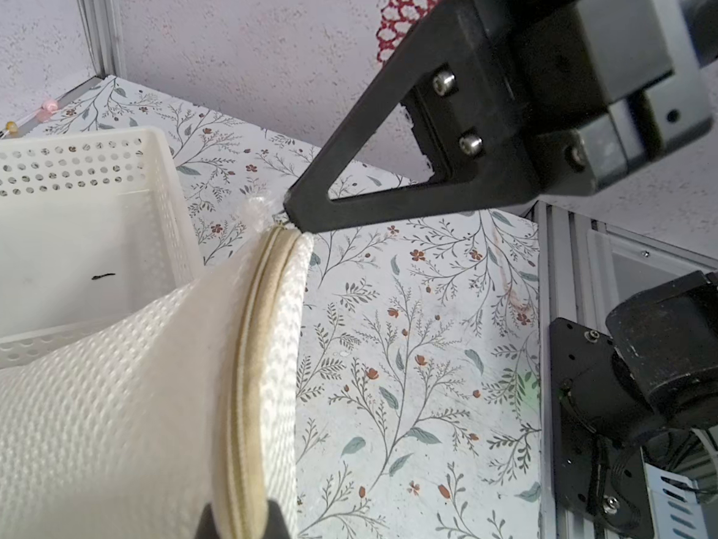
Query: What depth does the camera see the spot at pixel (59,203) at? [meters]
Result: 0.415 m
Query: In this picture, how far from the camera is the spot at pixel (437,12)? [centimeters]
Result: 14.5 cm
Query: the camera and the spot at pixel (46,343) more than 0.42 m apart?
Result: no
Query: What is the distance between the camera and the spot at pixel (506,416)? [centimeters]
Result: 43.7 cm
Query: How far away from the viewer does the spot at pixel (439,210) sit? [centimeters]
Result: 16.3 cm
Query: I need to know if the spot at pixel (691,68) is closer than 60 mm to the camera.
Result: no
